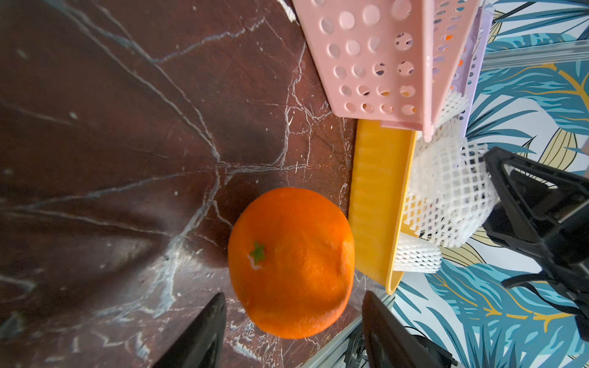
Input: How far is the bare orange at x=290, y=261 to the spot at pixel x=131, y=110 in inches? Roughly is fine. Format: JSON
Output: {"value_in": 4}
Input: Distance between the spot at pixel x=460, y=327 and the spot at pixel x=109, y=213 please
In inches, please. Roughly is fine. Format: JSON
Output: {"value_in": 34}
Input: What is the direct line distance between the spot at pixel x=338, y=216 and the spot at pixel x=482, y=257 in inches? Roughly is fine. Format: JSON
Output: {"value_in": 29}
